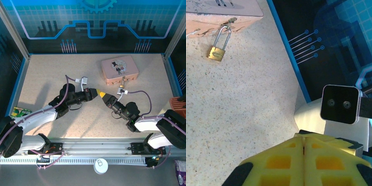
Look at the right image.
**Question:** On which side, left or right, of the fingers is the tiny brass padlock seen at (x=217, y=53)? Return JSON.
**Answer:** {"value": "left"}

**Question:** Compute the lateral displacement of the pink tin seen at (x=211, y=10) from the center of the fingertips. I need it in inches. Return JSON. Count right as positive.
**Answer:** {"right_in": -6}

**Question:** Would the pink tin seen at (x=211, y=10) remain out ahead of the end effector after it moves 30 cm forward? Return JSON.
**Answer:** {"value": false}

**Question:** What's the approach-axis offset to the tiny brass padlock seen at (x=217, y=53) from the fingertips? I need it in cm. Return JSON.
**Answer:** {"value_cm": 25}

